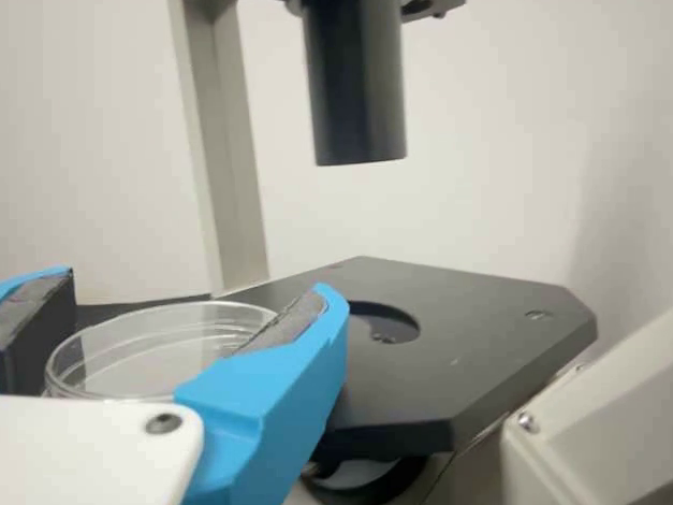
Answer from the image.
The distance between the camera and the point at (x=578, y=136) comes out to 50.1 centimetres.
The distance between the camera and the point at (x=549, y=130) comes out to 51.3 centimetres.
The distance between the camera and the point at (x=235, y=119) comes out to 31.3 centimetres.
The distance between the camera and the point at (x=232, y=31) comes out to 30.1 centimetres.
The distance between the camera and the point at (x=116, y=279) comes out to 90.0 centimetres.
